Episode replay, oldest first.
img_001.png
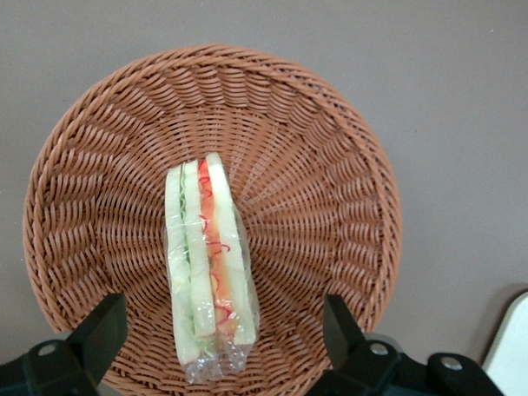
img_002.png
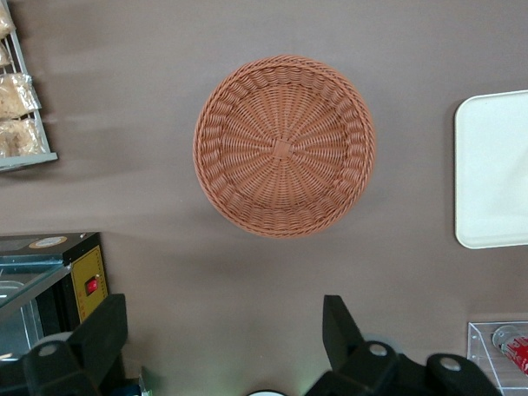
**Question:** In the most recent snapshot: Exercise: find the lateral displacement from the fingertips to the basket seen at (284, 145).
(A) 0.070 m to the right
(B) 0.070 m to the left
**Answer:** A

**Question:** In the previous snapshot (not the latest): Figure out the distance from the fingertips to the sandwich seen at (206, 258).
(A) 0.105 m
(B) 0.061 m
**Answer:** B

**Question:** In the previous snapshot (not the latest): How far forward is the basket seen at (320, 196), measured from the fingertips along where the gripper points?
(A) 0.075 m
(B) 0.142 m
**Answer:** B

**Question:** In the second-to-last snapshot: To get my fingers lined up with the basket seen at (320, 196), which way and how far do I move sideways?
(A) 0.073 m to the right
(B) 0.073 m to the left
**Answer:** A

